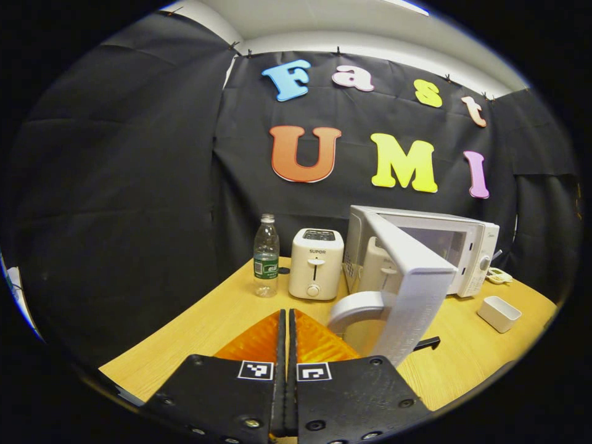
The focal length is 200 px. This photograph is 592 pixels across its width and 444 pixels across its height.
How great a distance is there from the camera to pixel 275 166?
776 mm

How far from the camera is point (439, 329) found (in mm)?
252

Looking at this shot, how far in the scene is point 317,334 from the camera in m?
0.105

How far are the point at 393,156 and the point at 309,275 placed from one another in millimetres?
688

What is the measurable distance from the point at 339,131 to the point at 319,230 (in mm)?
520

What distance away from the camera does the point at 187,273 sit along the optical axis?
2.263 feet

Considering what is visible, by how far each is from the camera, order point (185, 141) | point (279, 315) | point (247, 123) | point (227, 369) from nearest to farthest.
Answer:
point (227, 369) < point (279, 315) < point (185, 141) < point (247, 123)

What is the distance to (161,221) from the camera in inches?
22.72

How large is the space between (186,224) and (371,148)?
32.73 inches

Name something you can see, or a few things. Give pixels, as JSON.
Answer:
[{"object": "microwave door", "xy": [412, 280]}]

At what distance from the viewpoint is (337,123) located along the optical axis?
751 mm

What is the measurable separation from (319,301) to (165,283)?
580 mm

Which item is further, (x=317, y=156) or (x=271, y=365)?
(x=317, y=156)

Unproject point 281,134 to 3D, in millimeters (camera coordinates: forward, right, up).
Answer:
(763, -61, 425)

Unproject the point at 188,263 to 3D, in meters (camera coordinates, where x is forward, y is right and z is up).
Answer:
(0.692, -0.432, -0.185)

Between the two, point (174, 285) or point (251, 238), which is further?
point (251, 238)

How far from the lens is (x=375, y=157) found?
2.465ft

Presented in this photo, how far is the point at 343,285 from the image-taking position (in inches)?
19.59
